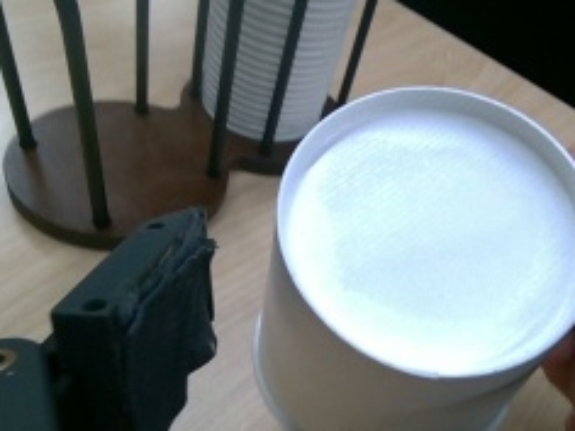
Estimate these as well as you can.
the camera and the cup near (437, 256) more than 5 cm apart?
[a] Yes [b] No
[a] Yes
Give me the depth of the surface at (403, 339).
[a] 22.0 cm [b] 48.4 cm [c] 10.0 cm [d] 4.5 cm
[c] 10.0 cm
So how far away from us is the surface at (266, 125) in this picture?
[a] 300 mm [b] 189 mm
[a] 300 mm
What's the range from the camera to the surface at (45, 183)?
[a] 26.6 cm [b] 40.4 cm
[a] 26.6 cm
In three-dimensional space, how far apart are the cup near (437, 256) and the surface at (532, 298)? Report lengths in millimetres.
17 mm
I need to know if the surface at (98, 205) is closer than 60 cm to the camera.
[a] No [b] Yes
[b] Yes
